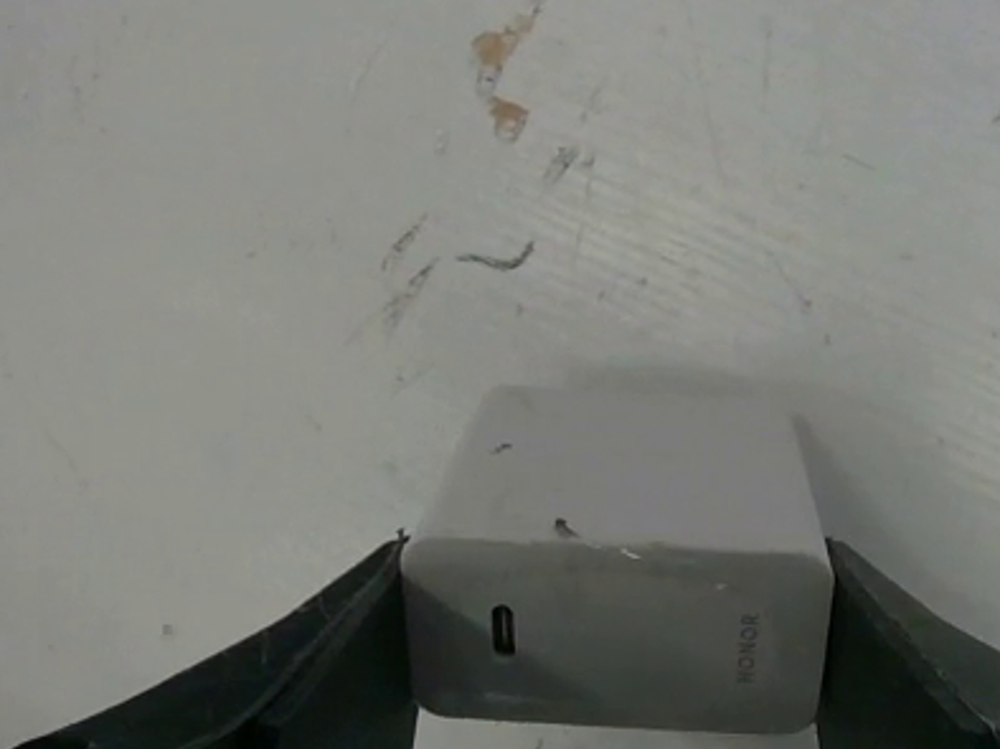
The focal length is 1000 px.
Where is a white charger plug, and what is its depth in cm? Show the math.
Pixel: (620, 559)
Edges: (405, 549), (830, 570)
Apparent size = √((830 - 405)² + (570 - 549)²) = 426 px
Real size ≈ 5.3 cm
Depth = focal length × real size / apparent size = 1000 × 5.3 / 426 = 12.4 cm
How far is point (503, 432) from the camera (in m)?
0.159
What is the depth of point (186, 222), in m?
0.213
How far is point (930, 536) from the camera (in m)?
0.181
